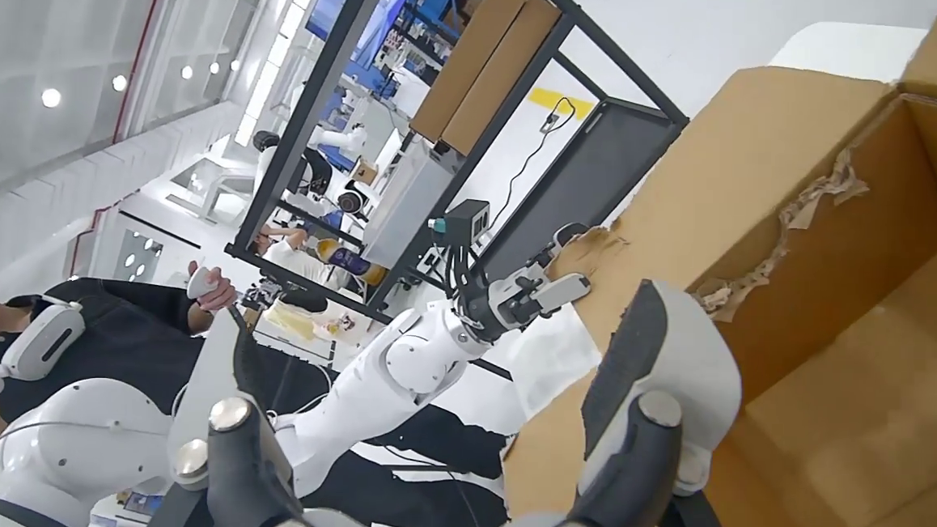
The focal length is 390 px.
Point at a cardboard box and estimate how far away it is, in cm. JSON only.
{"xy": [537, 17], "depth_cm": 68.6}
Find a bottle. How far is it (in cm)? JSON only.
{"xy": [332, 254], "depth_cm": 95.2}
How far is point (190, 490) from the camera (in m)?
0.07
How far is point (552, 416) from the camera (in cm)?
30.0
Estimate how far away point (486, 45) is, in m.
0.71
